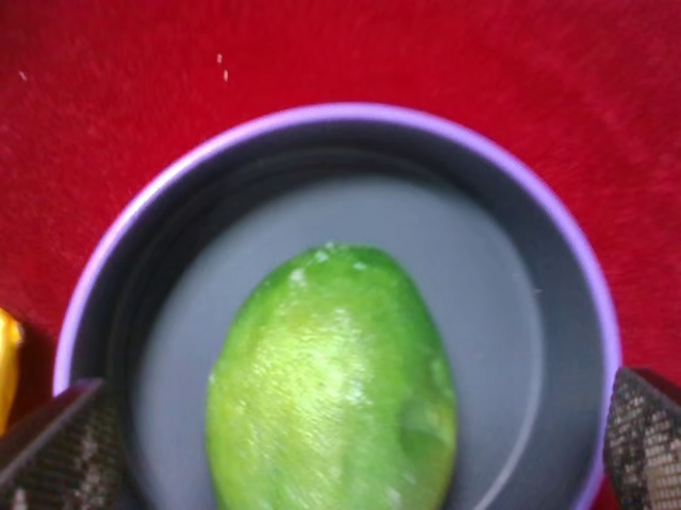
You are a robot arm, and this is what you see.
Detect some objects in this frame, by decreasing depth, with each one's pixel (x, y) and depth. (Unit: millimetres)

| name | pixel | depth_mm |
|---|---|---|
| yellow object | [11, 330] | 173 |
| green mango | [330, 388] | 153 |

